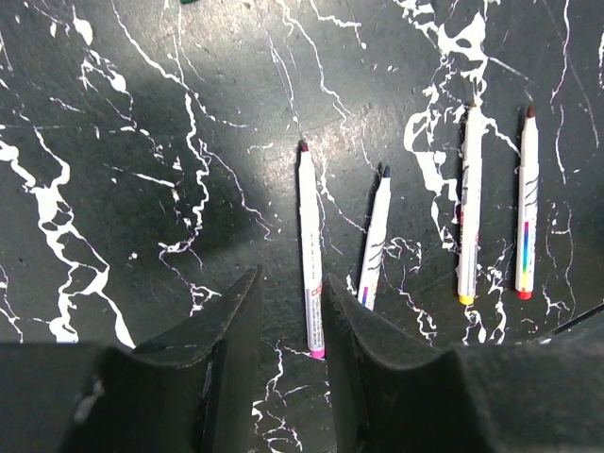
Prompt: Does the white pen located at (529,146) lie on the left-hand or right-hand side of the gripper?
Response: My answer: right.

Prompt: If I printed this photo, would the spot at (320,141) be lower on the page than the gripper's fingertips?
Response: No.

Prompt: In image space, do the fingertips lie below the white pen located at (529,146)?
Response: Yes.

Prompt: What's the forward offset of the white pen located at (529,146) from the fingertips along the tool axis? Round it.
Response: Approximately 9 centimetres.

